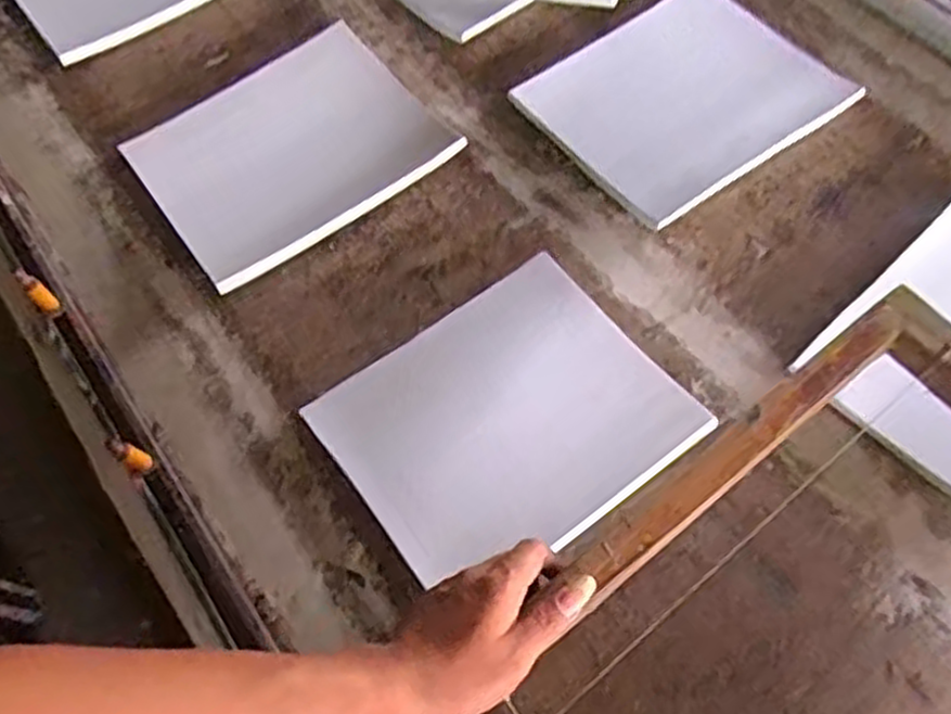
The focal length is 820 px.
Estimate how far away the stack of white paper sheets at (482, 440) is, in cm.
68.7
